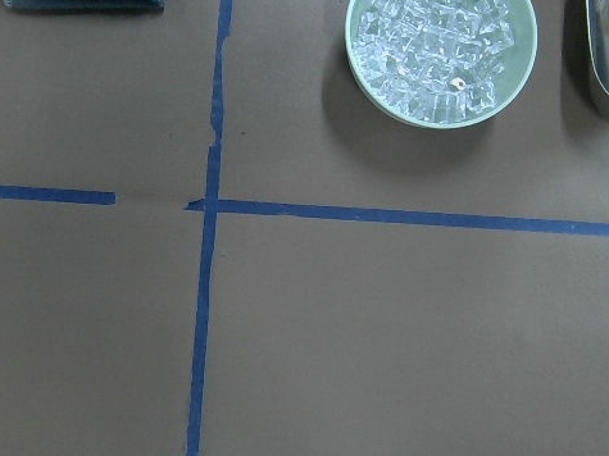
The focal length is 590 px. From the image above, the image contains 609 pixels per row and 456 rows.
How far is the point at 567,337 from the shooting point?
1.541 ft

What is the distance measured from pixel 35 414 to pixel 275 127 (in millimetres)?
278

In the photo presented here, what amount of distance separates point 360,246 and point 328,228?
0.028 meters

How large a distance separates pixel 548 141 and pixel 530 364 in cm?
17.4

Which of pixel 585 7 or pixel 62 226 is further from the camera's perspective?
pixel 585 7

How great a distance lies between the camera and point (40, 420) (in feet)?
1.395

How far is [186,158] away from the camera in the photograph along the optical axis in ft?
1.465

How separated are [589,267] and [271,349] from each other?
0.255 m

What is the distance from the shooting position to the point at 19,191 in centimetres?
43.2

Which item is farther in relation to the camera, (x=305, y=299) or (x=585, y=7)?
(x=585, y=7)

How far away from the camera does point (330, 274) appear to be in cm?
45.3

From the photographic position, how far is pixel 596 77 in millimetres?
442

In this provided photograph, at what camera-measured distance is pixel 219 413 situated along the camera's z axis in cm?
43.9

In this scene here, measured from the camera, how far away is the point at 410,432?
1.485 ft

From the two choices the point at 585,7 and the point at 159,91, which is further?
the point at 585,7

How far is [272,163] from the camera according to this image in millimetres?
453

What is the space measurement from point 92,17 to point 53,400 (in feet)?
0.952

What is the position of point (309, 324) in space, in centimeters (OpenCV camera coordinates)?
(0.4, 7.3, 45.0)

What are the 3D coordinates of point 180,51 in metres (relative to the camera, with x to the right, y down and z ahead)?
(-0.096, -0.136, 0.450)

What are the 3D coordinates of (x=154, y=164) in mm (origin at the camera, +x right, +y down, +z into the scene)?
(-114, -48, 444)

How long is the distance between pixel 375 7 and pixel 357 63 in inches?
1.75
